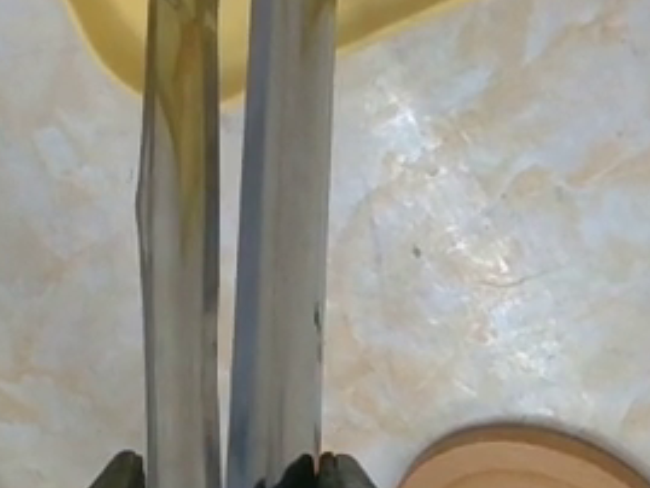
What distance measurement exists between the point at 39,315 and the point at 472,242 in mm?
159

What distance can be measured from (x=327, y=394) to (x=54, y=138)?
11.7cm

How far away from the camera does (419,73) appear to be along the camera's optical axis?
27.1 cm

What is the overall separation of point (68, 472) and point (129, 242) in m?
0.108

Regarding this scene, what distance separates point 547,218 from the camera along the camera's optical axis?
0.894 ft

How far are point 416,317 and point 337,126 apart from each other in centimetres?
5.8

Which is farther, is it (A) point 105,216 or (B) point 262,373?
(A) point 105,216

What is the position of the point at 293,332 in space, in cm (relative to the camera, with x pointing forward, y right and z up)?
(13.8, -0.4, -1.2)

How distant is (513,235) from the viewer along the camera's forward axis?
0.277m

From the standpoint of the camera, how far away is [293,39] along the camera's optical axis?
154 mm

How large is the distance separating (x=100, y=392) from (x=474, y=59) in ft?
0.587

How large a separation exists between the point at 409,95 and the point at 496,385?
8.5cm

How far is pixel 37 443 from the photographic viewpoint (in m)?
0.385

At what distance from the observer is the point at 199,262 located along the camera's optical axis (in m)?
0.154

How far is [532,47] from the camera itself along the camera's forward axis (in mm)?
258

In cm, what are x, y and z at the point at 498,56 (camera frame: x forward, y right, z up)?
(26.2, 4.1, 4.4)

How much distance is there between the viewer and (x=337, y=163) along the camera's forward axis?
29.0cm

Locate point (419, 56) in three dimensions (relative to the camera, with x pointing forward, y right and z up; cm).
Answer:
(27.0, 2.3, 4.6)

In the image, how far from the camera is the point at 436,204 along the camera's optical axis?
11.15 inches
